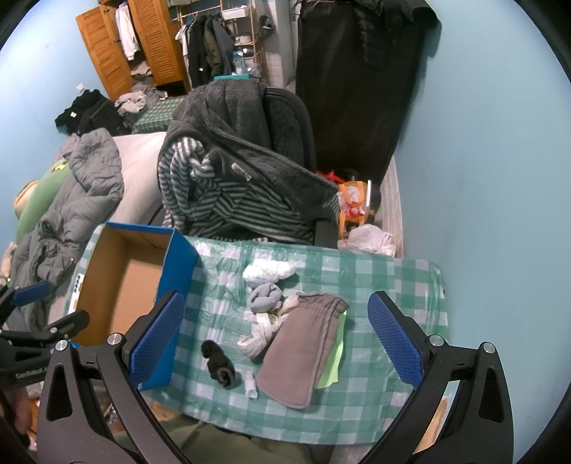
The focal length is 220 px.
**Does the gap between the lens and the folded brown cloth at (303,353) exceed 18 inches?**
no

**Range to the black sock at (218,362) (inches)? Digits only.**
12.7

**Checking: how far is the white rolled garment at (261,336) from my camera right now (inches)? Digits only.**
13.5

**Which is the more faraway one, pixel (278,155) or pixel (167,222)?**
pixel (167,222)

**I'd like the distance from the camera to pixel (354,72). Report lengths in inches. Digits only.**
26.1

